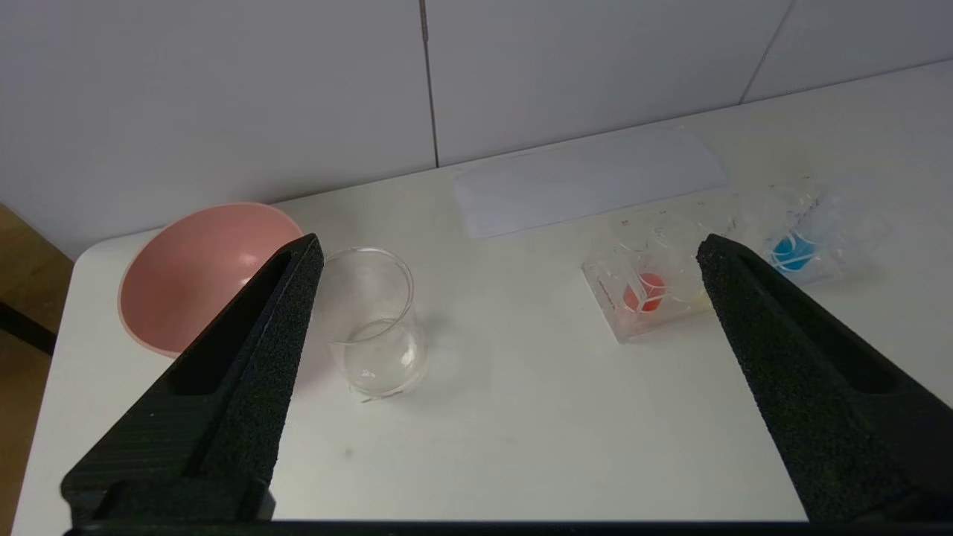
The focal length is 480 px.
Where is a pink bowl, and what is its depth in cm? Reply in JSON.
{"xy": [196, 263], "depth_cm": 43.8}
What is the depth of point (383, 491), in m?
0.363
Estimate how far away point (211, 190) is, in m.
0.492
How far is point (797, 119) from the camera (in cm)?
59.0
